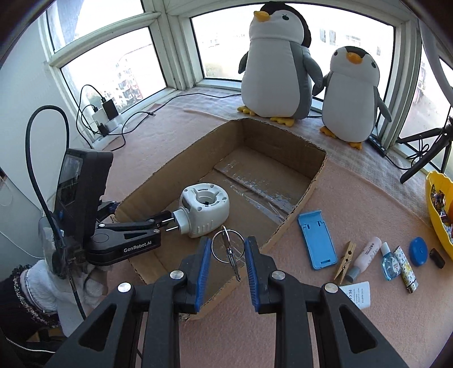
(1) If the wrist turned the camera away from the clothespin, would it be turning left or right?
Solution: Left.
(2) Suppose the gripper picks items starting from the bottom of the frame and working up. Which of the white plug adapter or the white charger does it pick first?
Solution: The white charger.
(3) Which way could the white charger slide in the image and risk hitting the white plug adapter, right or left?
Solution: Left.
